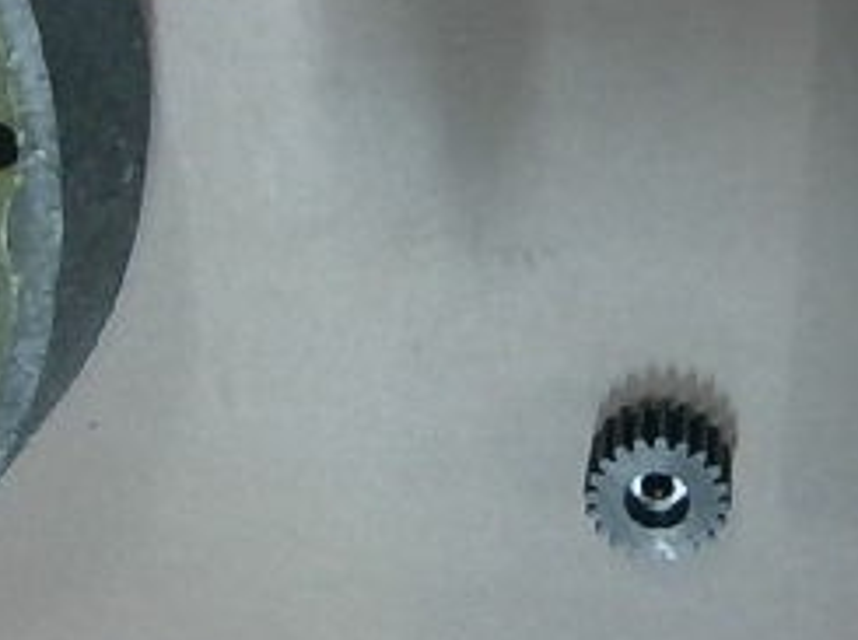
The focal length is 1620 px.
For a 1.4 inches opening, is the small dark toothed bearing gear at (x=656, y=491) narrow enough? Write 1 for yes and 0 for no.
1
